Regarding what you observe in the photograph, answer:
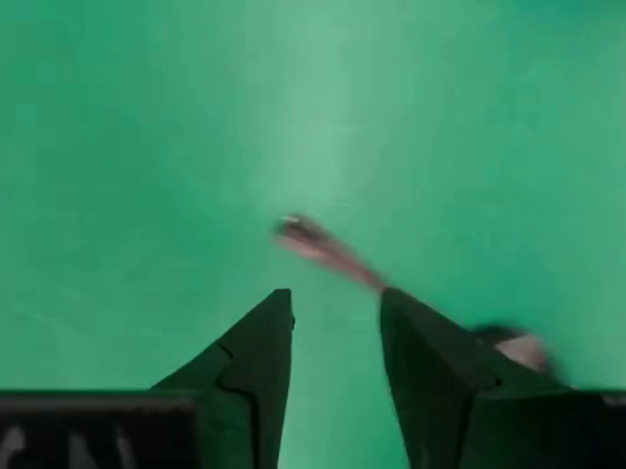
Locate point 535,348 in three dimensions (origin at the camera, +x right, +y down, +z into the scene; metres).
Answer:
(0.123, 0.063, 0.241)

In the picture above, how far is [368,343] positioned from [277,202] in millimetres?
88

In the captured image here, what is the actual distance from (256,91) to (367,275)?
105mm

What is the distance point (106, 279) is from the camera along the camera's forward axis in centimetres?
19.2

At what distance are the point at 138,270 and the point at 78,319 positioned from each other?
0.036 metres

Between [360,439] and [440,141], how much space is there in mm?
164

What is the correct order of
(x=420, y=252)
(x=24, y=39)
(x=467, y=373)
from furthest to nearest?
(x=420, y=252) → (x=24, y=39) → (x=467, y=373)

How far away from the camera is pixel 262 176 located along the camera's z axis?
202 mm

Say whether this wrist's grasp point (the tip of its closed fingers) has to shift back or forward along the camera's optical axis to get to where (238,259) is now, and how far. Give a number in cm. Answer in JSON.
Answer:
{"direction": "forward", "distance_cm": 9.5}

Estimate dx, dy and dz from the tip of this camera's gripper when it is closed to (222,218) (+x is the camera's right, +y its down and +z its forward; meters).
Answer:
(-0.048, -0.027, 0.091)

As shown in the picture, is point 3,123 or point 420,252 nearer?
point 3,123

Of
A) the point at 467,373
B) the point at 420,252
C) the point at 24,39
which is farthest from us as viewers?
the point at 420,252

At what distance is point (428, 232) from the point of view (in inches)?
8.87

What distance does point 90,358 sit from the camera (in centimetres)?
19.4

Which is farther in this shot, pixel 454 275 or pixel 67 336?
pixel 454 275

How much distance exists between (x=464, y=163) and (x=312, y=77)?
0.090 meters

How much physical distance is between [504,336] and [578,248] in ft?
0.220

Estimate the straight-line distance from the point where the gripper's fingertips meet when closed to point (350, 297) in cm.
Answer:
11.2

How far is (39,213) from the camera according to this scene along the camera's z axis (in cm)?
18.2

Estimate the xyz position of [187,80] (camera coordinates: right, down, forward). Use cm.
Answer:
(-5.7, -7.0, 19.0)

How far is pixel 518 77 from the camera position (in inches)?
8.93

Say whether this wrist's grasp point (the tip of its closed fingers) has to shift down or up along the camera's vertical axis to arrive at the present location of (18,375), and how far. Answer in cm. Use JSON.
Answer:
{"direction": "down", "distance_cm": 4.6}

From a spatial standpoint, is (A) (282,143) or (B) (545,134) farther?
(B) (545,134)

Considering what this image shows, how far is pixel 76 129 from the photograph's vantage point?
0.182 m

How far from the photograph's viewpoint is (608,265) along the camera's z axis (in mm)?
254

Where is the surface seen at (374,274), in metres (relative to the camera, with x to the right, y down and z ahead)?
(0.031, 0.020, 0.221)

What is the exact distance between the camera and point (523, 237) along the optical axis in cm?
23.9
